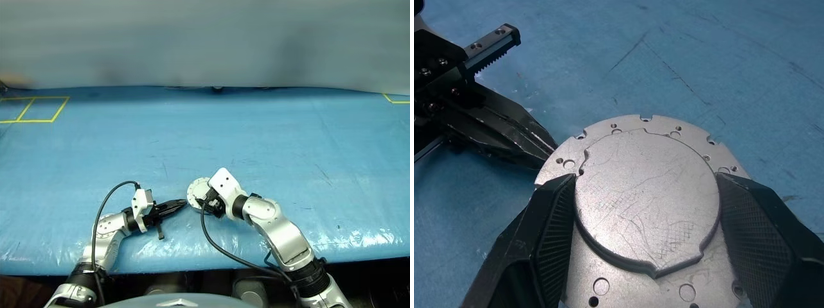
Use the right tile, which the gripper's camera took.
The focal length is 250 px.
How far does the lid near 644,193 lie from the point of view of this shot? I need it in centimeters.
Depth: 9.5 cm.

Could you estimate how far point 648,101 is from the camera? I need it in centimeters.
About 19.0 cm.

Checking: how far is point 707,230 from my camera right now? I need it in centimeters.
It's about 8.6 cm away.

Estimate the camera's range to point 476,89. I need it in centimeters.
The depth is 15.3 cm.

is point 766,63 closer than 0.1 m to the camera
No

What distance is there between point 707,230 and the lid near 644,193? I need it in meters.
Best guess: 0.025 m.

